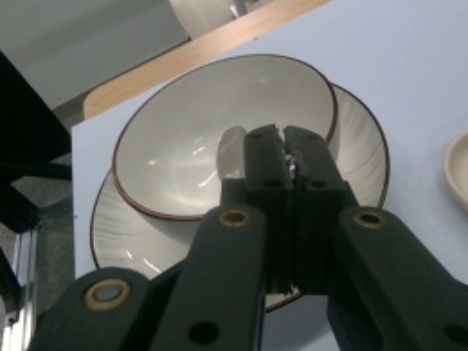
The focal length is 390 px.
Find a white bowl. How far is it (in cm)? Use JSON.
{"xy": [249, 92], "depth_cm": 23.0}
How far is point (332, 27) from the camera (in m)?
0.358
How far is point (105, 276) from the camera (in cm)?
6.5
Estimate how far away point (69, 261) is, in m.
1.178
